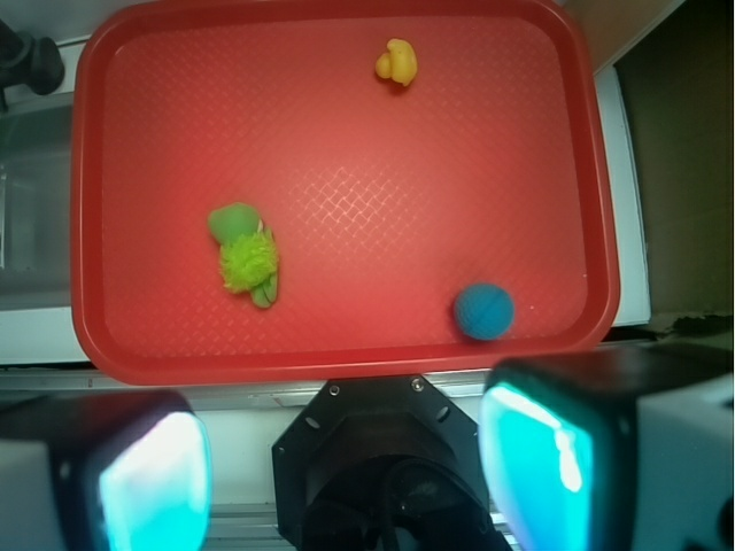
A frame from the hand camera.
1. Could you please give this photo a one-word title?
Toys
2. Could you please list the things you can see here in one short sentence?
There is a small yellow toy, a fuzzy green toy and a blue ball on a red tray, with parts of a robot gripper at the bottom.
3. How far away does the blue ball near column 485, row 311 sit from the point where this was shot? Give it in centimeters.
26.7
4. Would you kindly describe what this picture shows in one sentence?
A camera looks down at a red tray holding a few small colourful objects, with glowing cyan gripper fingers at the bottom edge.
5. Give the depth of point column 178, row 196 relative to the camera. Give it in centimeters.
29.1
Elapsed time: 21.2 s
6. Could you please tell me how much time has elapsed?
21.2 seconds
